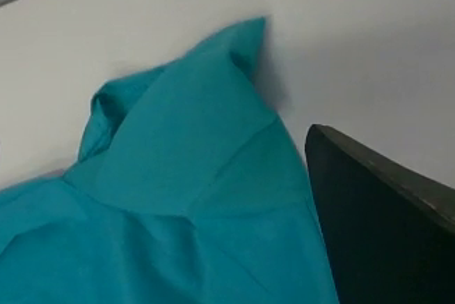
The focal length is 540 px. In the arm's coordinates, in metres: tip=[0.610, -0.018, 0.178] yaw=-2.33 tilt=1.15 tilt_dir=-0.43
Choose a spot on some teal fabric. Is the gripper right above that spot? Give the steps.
Teal fabric: at (159, 274)
Where the gripper would land: (334, 153)
Offset right in the image ≈ -0.102 m
Offset up in the image ≈ -0.067 m
Image right, in the arm's axes = (cos(yaw), sin(yaw)) = (cos(-2.33), sin(-2.33)) = (-0.688, -0.725)
Image up, in the arm's axes = (-sin(yaw), cos(yaw)) = (0.725, -0.688)
Move = offset right × image right + offset up × image up = -0.102 × (-0.688, -0.725) + (-0.067) × (0.725, -0.688) = (0.022, 0.120) m
Target = tip + move = (0.610, -0.018) + (0.022, 0.120) = (0.632, 0.102) m
Distance to move = √(0.022² + 0.120²) = 0.122 m
Lined up (within 0.02 m)? 0.122 ≥ 0.02, so no
